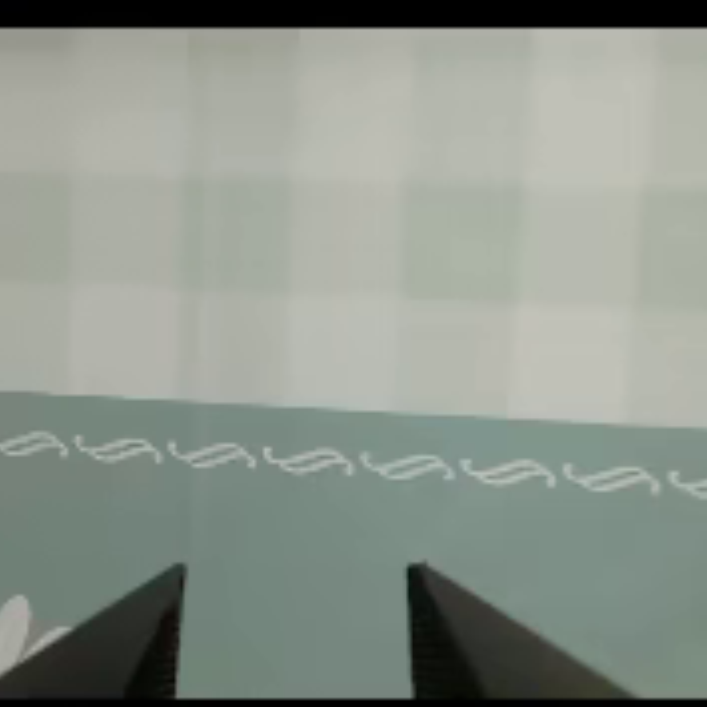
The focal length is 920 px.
the spot at pixel (361,145) depth value (inches): 13
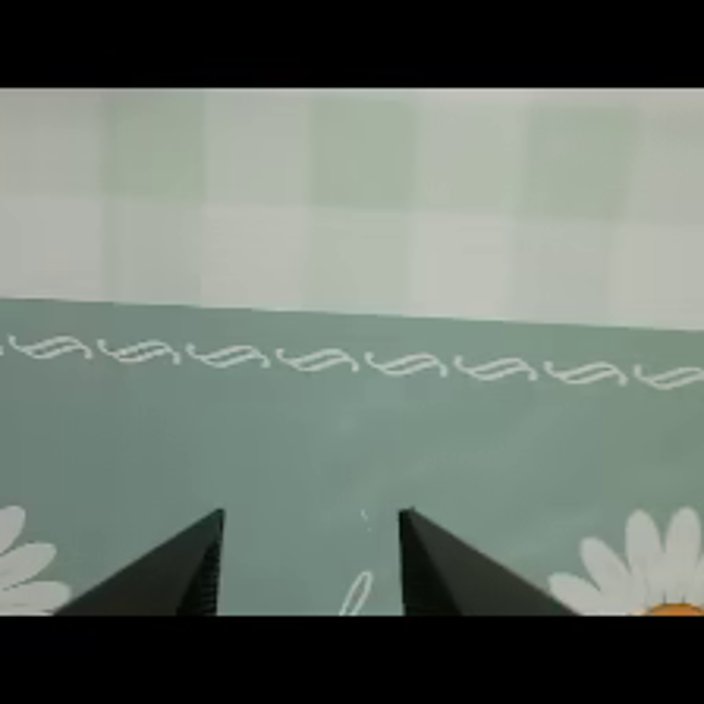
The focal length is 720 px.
the spot at pixel (165,108) depth value (inches): 11
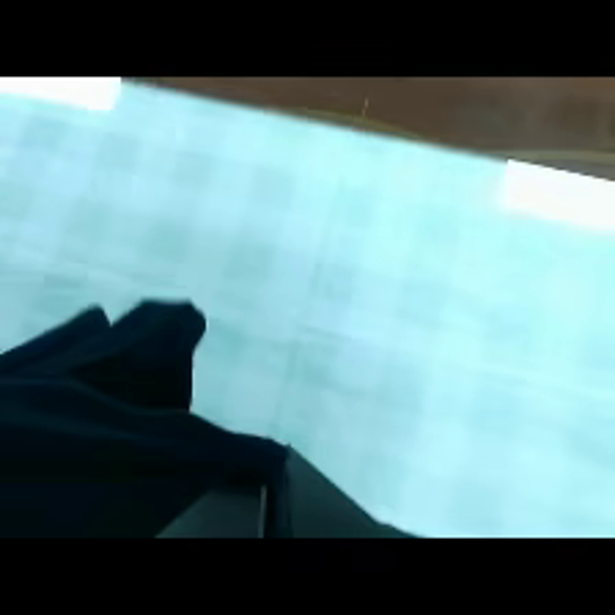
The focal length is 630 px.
the spot at pixel (297,308) depth value (inches): 22
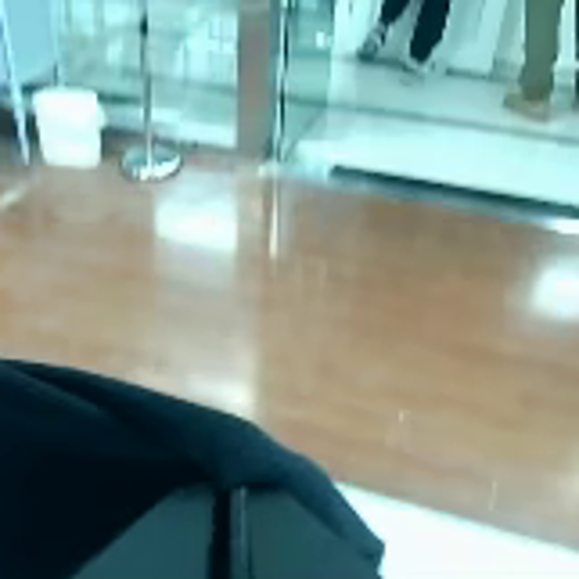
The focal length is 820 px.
the spot at pixel (192,494) depth value (inches): 7
